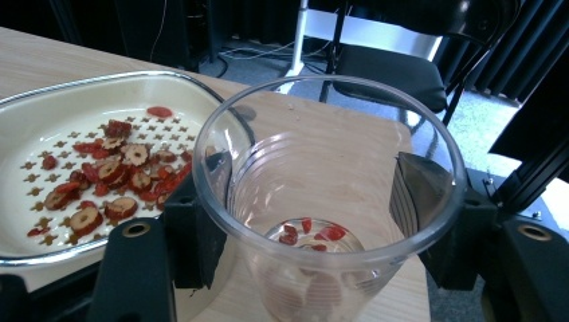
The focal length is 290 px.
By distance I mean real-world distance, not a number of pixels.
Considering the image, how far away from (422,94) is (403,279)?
78.1 cm

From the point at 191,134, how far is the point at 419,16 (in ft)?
2.761

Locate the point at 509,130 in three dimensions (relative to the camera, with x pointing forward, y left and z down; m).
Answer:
(1.114, -0.867, -0.115)

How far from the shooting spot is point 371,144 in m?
0.135

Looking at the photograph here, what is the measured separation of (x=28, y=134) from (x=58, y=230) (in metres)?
0.081

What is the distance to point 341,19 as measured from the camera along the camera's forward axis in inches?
33.87

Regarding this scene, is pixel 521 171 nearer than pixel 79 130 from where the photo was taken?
No

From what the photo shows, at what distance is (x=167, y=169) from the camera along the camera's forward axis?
0.576 ft

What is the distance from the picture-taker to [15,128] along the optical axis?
0.177m

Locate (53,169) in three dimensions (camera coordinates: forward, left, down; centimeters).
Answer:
(17.4, 13.9, 0.5)

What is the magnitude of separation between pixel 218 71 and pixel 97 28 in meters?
0.658

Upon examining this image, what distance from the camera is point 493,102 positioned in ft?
6.223

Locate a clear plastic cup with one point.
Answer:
[329, 201]

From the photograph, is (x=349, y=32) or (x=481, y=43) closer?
(x=481, y=43)

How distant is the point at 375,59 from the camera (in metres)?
1.060

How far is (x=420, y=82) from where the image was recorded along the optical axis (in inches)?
37.53

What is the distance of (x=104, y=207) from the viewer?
156 mm

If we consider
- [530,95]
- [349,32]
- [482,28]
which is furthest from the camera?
[349,32]
